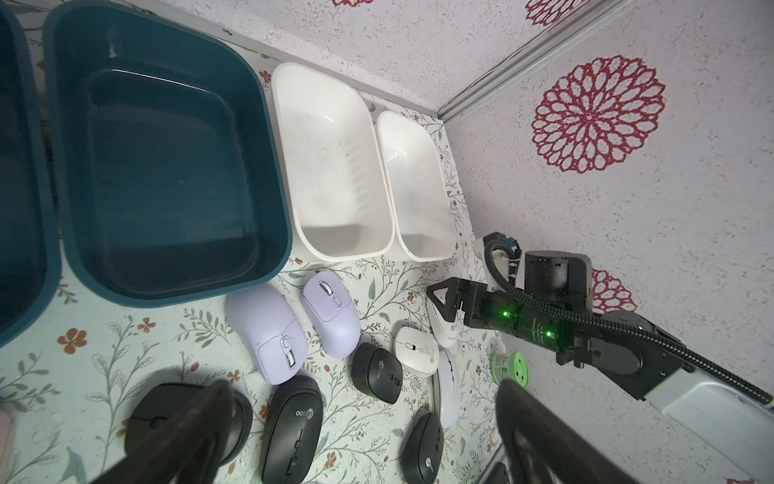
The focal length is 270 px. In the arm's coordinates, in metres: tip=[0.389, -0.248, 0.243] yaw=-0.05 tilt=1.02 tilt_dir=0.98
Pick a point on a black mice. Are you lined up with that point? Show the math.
Black mice: at (294, 420)
Spot straight below the gripper: (211, 362)
Gap right in the image ~ 0.081 m
Gap up in the image ~ -0.054 m
Image right, in the arm's axes = (cos(yaw), sin(yaw)) = (cos(-0.05), sin(-0.05)) = (0.999, -0.050)
Image up, in the arm's axes = (-sin(yaw), cos(yaw)) = (0.050, 0.999)
Move = gap right * image right + gap up * image up = 0.081 * (0.999, -0.050) + (-0.054) * (0.050, 0.999) = (0.078, -0.058) m
Target = tip + move = (0.389, -0.248) + (0.078, -0.058) = (0.467, -0.306) m
Length of the move = sqrt(0.078**2 + (-0.058)**2) = 0.097 m
Lined up (within 0.02 m)? 0.097 >= 0.02, so no
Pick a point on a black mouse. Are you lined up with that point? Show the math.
Black mouse: at (377, 368)
Spot straight below the gripper: (211, 362)
Gap right in the image ~ 0.197 m
Gap up in the image ~ -0.013 m
Image right, in the arm's axes = (cos(yaw), sin(yaw)) = (cos(-0.05), sin(-0.05)) = (0.999, -0.050)
Image up, in the arm's axes = (-sin(yaw), cos(yaw)) = (0.050, 0.999)
Move = gap right * image right + gap up * image up = 0.197 * (0.999, -0.050) + (-0.013) * (0.050, 0.999) = (0.196, -0.023) m
Target = tip + move = (0.389, -0.248) + (0.196, -0.023) = (0.585, -0.271) m
Length of the move = sqrt(0.196**2 + (-0.023)**2) = 0.197 m
Lined up (within 0.02 m)? 0.197 >= 0.02, so no
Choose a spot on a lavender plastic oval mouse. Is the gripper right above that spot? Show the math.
Lavender plastic oval mouse: at (326, 299)
Spot straight below the gripper: (211, 362)
Gap right in the image ~ 0.113 m
Gap up in the image ~ 0.066 m
Image right, in the arm's axes = (cos(yaw), sin(yaw)) = (cos(-0.05), sin(-0.05)) = (0.999, -0.050)
Image up, in the arm's axes = (-sin(yaw), cos(yaw)) = (0.050, 0.999)
Move = gap right * image right + gap up * image up = 0.113 * (0.999, -0.050) + 0.066 * (0.050, 0.999) = (0.116, 0.060) m
Target = tip + move = (0.389, -0.248) + (0.116, 0.060) = (0.505, -0.188) m
Length of the move = sqrt(0.116**2 + 0.060**2) = 0.131 m
Lined up (within 0.02 m)? 0.131 >= 0.02, so no
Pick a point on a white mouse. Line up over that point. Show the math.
White mouse: at (415, 345)
Spot straight below the gripper: (211, 362)
Gap right in the image ~ 0.286 m
Gap up in the image ~ 0.015 m
Image right, in the arm's axes = (cos(yaw), sin(yaw)) = (cos(-0.05), sin(-0.05)) = (0.999, -0.050)
Image up, in the arm's axes = (-sin(yaw), cos(yaw)) = (0.050, 0.999)
Move = gap right * image right + gap up * image up = 0.286 * (0.999, -0.050) + 0.015 * (0.050, 0.999) = (0.286, 0.001) m
Target = tip + move = (0.389, -0.248) + (0.286, 0.001) = (0.675, -0.247) m
Length of the move = sqrt(0.286**2 + 0.001**2) = 0.286 m
Lined up before moving (within 0.02 m)? 0.286 >= 0.02, so no
